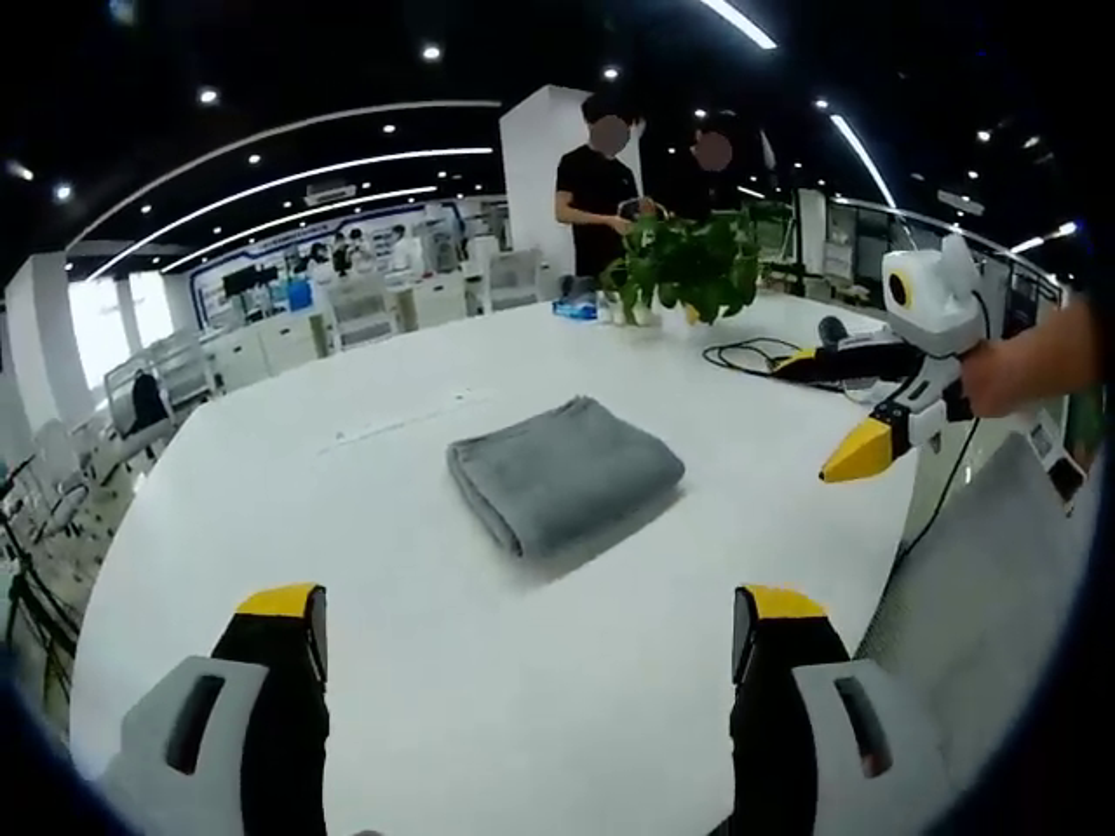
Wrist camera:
Between the grey towel at (563, 472) and the table at (436, 697), which is at greater depth? grey towel
How wide must the gripper open to fit around the grey towel at (563, 472)? I need it in millimetres. Leave out the unit. 196
